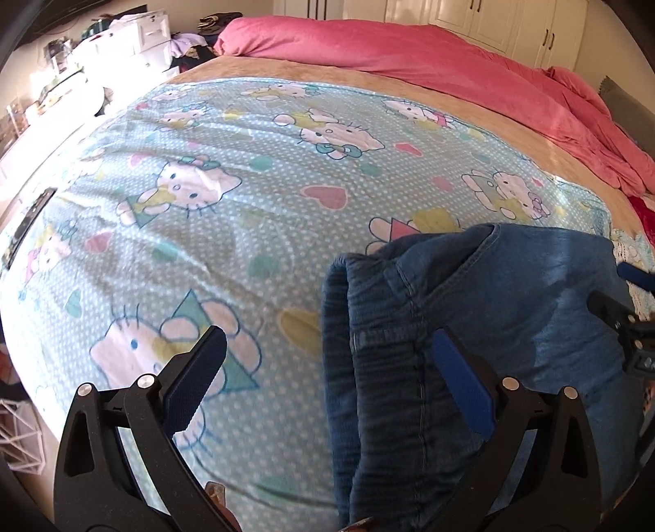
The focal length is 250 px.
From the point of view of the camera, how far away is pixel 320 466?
0.10m

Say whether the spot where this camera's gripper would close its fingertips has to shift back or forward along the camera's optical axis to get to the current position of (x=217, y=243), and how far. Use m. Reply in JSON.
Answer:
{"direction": "forward", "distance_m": 0.039}

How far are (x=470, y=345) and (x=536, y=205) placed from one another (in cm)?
23.6

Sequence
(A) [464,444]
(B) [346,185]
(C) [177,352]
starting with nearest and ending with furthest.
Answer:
(A) [464,444], (C) [177,352], (B) [346,185]

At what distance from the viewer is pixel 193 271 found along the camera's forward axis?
15.3cm

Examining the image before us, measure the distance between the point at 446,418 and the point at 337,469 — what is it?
2.38 inches

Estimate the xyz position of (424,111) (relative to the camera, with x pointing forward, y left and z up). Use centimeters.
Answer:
(33.3, -15.7, 24.2)

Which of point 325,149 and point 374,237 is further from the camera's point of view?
point 325,149

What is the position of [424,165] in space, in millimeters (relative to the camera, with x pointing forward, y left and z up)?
(243, -104, 103)

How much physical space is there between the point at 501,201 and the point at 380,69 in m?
0.45

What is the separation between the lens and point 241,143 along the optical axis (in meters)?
0.24

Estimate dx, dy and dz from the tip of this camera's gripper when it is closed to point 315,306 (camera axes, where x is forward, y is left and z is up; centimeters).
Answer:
(1.7, 0.7, 0.8)

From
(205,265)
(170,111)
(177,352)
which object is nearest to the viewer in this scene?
(177,352)

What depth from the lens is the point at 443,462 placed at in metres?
0.08

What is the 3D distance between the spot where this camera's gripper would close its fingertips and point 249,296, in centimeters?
5.2

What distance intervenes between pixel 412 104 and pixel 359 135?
172 mm

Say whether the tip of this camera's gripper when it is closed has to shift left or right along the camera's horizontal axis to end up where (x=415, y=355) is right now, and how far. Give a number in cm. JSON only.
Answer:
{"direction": "right", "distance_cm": 4.6}

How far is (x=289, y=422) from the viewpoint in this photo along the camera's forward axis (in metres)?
0.11

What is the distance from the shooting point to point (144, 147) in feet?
0.79

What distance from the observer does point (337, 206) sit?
0.20 meters

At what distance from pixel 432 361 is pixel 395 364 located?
0.069 ft

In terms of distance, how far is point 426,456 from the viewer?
0.09 meters

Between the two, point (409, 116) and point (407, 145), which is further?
point (409, 116)

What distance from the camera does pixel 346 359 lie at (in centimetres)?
12.3

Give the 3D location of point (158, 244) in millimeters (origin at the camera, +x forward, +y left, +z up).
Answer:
(163, 130, 13)

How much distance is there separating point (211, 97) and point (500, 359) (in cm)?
50.0

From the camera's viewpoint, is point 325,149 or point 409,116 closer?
point 325,149
